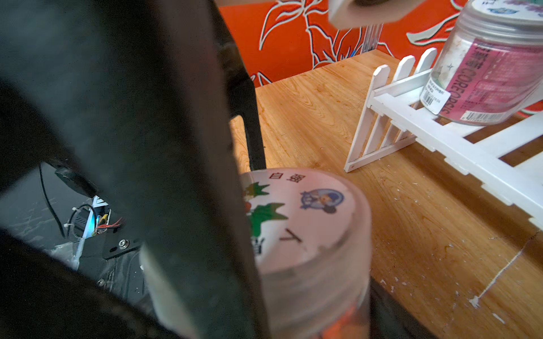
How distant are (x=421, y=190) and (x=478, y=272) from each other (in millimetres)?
111

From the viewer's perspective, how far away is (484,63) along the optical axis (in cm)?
16.5

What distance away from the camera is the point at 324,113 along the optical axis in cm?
45.5

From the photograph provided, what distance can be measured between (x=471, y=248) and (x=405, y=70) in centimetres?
23.0

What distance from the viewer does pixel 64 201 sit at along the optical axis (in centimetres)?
36.9

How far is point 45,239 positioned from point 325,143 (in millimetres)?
524

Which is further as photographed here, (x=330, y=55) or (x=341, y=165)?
(x=330, y=55)

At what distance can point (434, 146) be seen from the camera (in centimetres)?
18.4

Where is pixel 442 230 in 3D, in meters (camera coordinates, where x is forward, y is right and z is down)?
(0.263, 0.246, 0.085)

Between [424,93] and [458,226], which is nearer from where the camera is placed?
[424,93]

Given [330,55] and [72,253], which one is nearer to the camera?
[72,253]

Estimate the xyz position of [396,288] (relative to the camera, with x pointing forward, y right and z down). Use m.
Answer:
(0.228, 0.158, 0.138)

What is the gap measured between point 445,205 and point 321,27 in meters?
0.562

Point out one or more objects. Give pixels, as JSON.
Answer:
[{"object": "pink-labelled jar", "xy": [494, 73]}]

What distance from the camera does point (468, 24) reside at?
0.552 ft

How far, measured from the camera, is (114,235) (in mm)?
305

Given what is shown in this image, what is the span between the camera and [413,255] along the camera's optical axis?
248 mm

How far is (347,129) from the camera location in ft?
1.347
